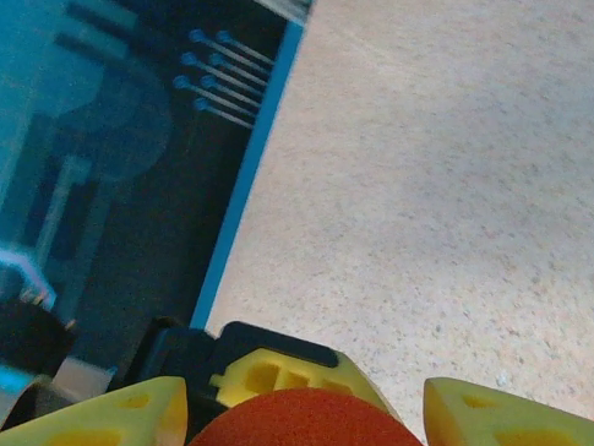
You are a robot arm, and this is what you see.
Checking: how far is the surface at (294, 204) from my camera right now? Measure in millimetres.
604 mm from the camera.

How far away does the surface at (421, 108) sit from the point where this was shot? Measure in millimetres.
Approximately 464 mm.

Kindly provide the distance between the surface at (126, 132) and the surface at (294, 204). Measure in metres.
Approximately 0.272 m.

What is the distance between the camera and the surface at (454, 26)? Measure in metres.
I'd say 0.458 m.

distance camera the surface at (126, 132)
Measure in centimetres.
Its depth is about 68.3 cm.

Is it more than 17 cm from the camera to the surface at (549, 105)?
Yes

